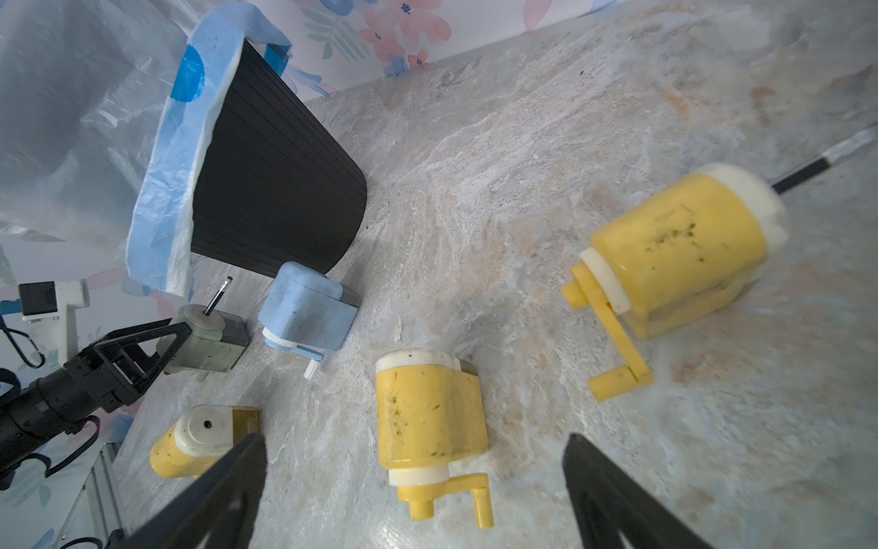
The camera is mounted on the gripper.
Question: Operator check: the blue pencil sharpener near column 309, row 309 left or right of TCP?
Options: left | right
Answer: left

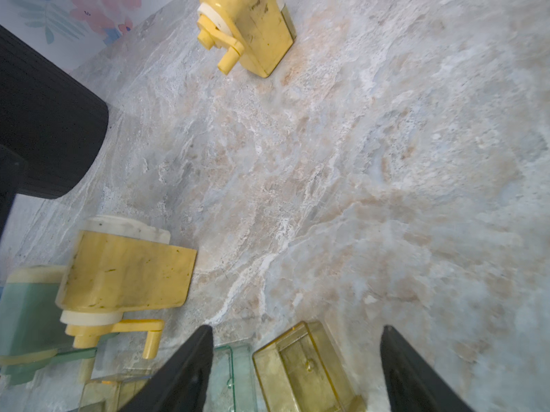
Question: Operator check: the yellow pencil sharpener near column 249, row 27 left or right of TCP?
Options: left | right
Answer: left

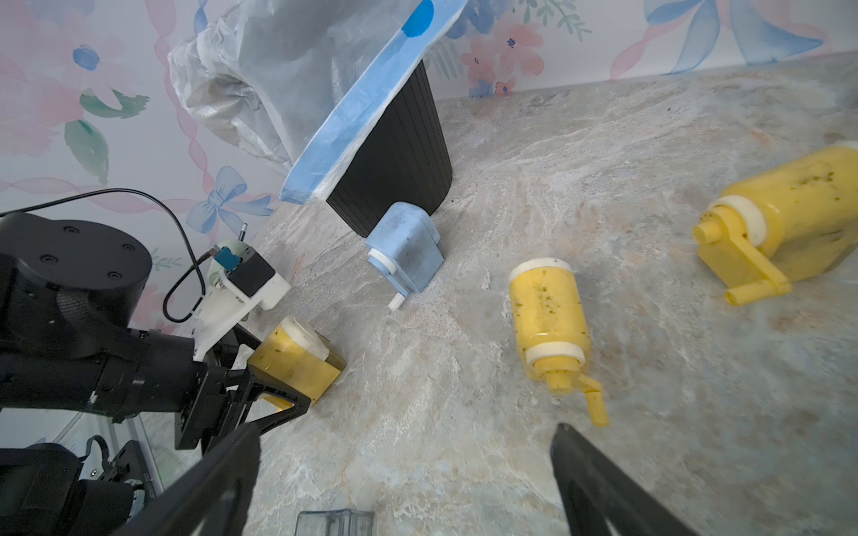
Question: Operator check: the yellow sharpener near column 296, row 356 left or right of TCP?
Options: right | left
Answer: left

